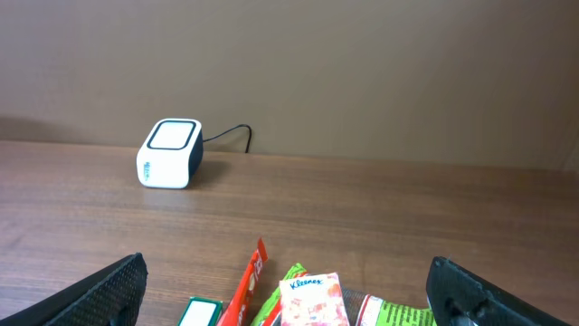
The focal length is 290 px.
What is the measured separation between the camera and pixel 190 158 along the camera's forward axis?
0.49m

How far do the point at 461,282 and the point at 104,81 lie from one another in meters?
0.71

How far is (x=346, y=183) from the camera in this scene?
52.0 cm

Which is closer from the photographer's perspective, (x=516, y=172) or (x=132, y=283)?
(x=132, y=283)

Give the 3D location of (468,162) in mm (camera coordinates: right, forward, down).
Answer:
(384, 617, 1)

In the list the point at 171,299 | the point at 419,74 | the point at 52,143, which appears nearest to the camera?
the point at 171,299

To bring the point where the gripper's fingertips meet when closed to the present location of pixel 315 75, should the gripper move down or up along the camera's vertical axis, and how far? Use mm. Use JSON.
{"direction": "up", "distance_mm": 201}

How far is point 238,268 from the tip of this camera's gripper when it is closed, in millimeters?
266

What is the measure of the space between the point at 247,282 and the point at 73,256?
23.0 centimetres

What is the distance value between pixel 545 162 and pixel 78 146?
1007mm

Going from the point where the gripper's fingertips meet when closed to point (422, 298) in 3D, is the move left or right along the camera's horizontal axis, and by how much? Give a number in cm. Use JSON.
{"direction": "right", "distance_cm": 14.2}

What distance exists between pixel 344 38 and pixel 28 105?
69.2cm

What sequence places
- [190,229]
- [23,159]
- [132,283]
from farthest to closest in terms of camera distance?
[23,159]
[190,229]
[132,283]

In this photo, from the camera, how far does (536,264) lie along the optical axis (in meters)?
0.35

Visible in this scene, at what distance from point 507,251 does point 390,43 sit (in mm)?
378

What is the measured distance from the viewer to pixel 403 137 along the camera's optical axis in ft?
1.98

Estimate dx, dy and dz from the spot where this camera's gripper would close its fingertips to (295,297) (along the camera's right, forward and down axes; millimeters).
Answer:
(8, 158, 82)

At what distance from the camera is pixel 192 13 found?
535 millimetres

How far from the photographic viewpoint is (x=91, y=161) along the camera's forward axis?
0.58 meters

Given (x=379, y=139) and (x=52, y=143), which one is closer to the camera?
(x=379, y=139)

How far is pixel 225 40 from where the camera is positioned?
55.1 centimetres

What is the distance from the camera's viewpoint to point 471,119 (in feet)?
1.89

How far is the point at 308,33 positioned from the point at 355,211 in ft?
1.08

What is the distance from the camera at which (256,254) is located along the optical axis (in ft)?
1.03

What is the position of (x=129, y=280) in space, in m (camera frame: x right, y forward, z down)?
(-0.046, 0.085, 0.035)

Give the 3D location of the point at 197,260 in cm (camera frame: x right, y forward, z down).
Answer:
(-10.7, 35.1, 11.8)

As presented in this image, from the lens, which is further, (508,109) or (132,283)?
(508,109)
